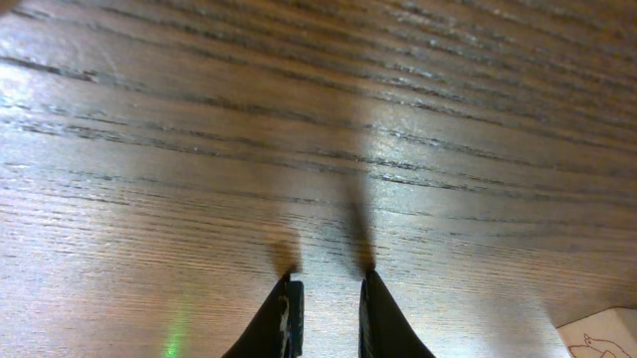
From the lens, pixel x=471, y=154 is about 6.1 cm away.
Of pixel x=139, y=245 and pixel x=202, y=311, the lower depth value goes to pixel x=139, y=245.
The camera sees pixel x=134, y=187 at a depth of 6.2 cm.
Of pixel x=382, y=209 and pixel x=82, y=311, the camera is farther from pixel x=82, y=311.
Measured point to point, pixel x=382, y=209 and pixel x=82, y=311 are 10.1 cm apart.
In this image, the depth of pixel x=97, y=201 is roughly 6.4 cm.
